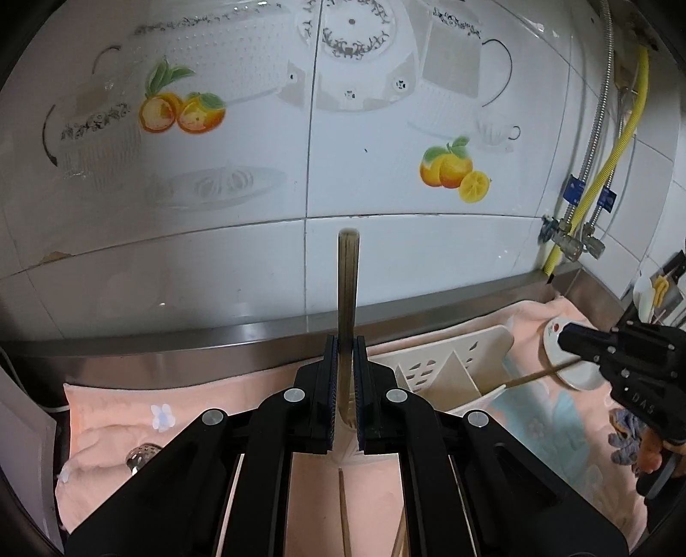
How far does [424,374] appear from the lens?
0.248 metres

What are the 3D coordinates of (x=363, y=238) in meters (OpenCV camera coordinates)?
(0.017, -0.036, 0.241)

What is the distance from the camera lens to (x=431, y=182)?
8.87 inches

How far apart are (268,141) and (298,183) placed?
40 millimetres

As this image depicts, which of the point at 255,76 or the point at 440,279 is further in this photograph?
the point at 440,279

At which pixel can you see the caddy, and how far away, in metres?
[455,364], 0.240 metres

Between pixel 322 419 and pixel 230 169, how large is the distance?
0.170 m

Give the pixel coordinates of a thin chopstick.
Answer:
(531, 377)

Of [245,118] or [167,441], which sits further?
[167,441]

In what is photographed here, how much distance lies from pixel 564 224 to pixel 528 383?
262 millimetres

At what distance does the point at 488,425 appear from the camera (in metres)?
0.056

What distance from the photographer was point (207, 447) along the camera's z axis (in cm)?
4.9

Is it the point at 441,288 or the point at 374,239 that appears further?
the point at 441,288

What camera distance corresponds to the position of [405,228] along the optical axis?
0.816 ft

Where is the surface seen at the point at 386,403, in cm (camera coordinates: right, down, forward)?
(1.2, 3.8, 7.2)

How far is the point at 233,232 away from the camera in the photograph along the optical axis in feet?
0.640

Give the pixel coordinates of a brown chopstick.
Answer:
[346, 290]

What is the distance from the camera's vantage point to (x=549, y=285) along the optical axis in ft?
1.336

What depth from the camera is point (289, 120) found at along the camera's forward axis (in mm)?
158

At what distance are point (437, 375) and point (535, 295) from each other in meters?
0.303
